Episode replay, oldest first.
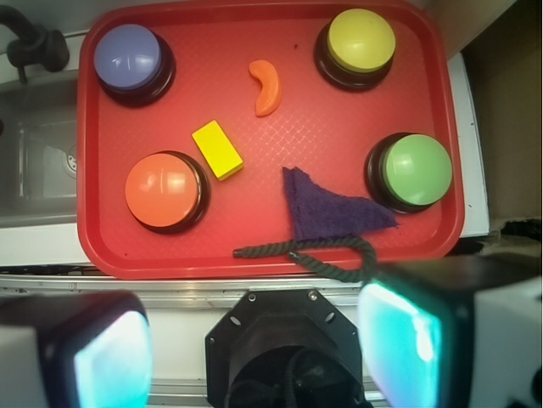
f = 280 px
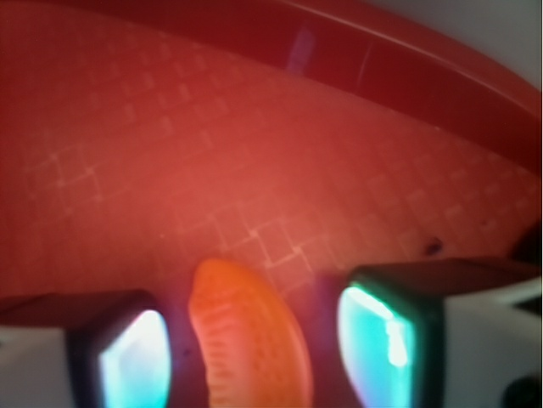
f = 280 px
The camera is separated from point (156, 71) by 7 cm.
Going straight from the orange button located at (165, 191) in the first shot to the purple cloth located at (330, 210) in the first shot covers 17 cm.
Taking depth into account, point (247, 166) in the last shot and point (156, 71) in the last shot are 4 cm apart.
